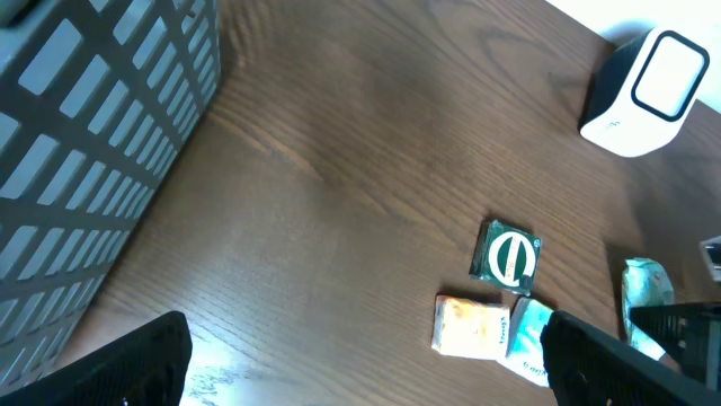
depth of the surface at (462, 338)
about 35.1 cm
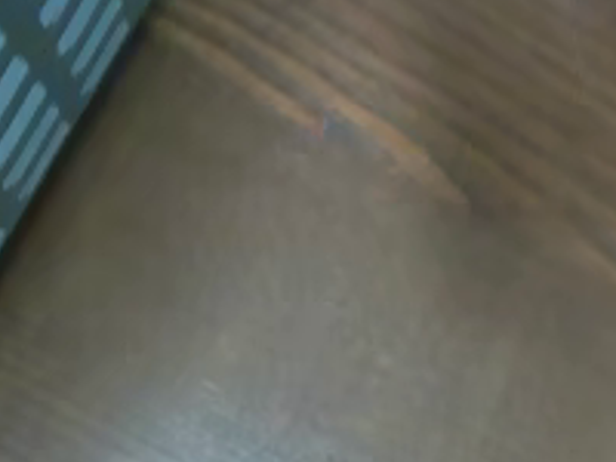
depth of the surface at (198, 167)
about 37.5 cm
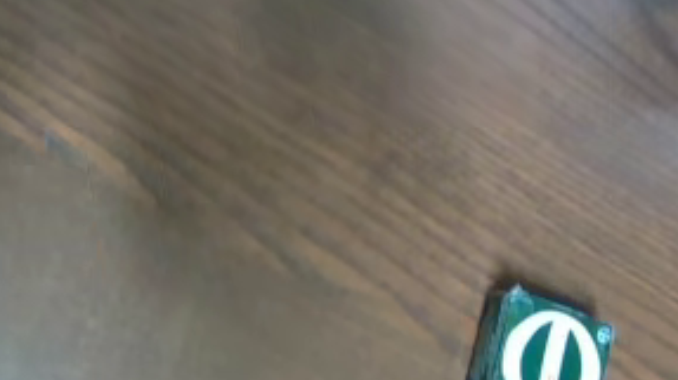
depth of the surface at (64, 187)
about 35.0 cm
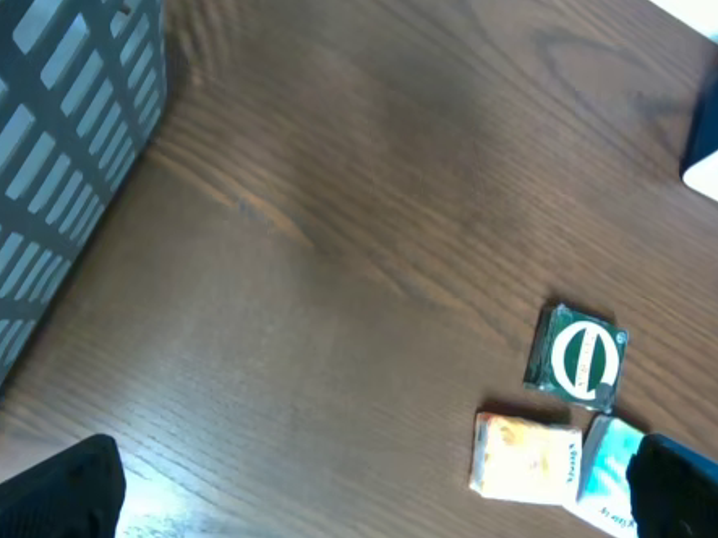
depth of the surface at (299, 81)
about 39.1 cm
